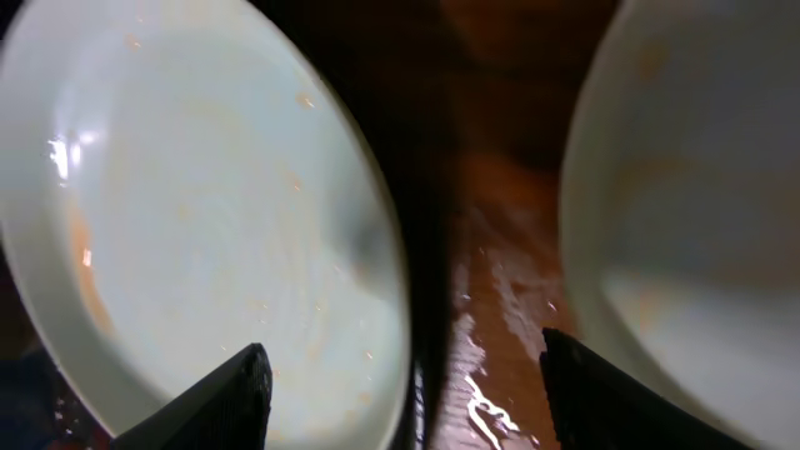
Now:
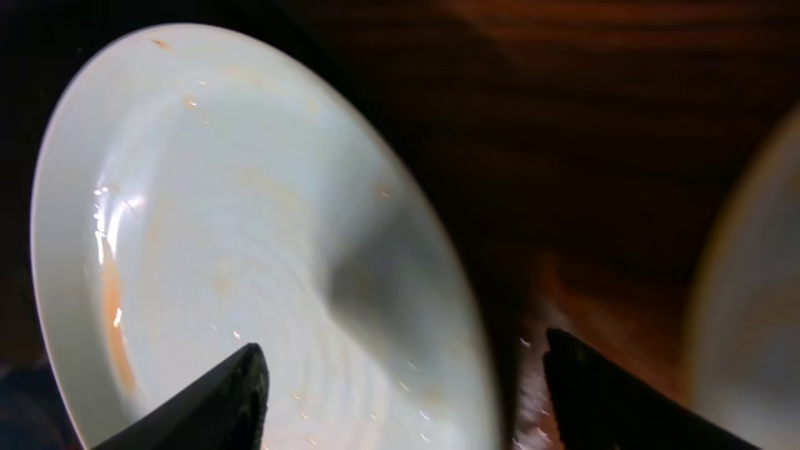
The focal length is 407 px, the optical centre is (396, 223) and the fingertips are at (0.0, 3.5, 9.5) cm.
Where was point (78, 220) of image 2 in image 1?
[36, 165]
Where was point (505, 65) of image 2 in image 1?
out of view
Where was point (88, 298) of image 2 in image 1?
[55, 242]
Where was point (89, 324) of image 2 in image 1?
[61, 271]
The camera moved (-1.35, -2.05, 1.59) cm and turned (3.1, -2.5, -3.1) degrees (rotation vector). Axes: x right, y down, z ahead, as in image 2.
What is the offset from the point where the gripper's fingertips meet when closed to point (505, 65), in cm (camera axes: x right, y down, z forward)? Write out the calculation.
In image 1: out of view, so can't triangulate
Estimated depth ≈ 10.9 cm
Right of the camera = (x - centre x) × depth / focal length = (505 - 396) × 10.9 / 407 = 2.9 cm
Down from the camera = (y - centre y) × depth / focal length = (65 - 223) × 10.9 / 407 = -4.2 cm
From the fingertips = (right, down, depth) - fingertips = (2.9, -4.2, 10.9) - (0.0, 3.5, 9.5) = (2.9, -7.7, 1.4) cm
Would the fingertips close on that exact spot? no
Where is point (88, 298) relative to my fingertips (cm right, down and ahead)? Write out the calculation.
In image 1: (55, 242)
Lens distortion: small
Without the rotation = (55, 242) rotated by (-3.1, 2.5, 3.1) degrees = (82, 246)
Disparity in y = 246 - 298 = -52 px
Pixels from centre = 246 - 223 = 23 px
Depth = (focal length × move down - pixels from centre × move ahead) / disparity = (407 × (-2.05) - 23 × 1.59) / (-52) = (-834.35 - 36.57) / (-52) = -870.92 / (-52) = 16.7 cm
Right of the camera ≈ -12.8 cm
Down from the camera ≈ 3.1 cm
From the fingertips = (right, down, depth) - fingertips = (-12.8, 3.1, 16.7) - (0.0, 3.5, 9.5) = (-12.8, -0.4, 7.2) cm
Would the fingertips close on that exact spot? no
